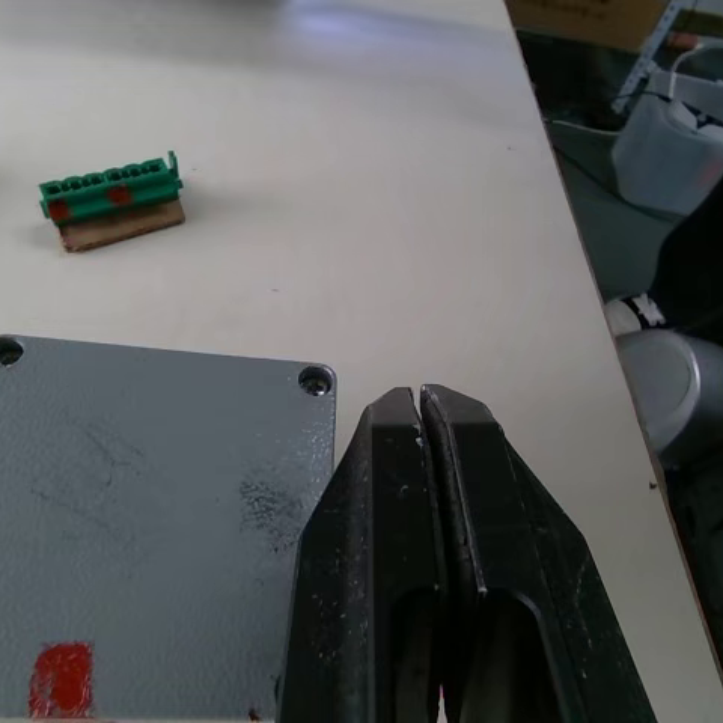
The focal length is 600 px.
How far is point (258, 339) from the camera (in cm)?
20.6
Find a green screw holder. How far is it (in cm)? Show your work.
Location: (74, 199)
Opposite edges: (43, 207), (178, 174)
Span in pixels = √((178 - 43)² + (207 - 174)²) = 139 px
Real span ≈ 4.7 cm
Depth = focal length × real span / span in pixels = 600 × 4.7 / 139 = 20.3 cm
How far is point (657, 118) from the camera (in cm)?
114.2
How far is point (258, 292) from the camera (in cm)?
21.6
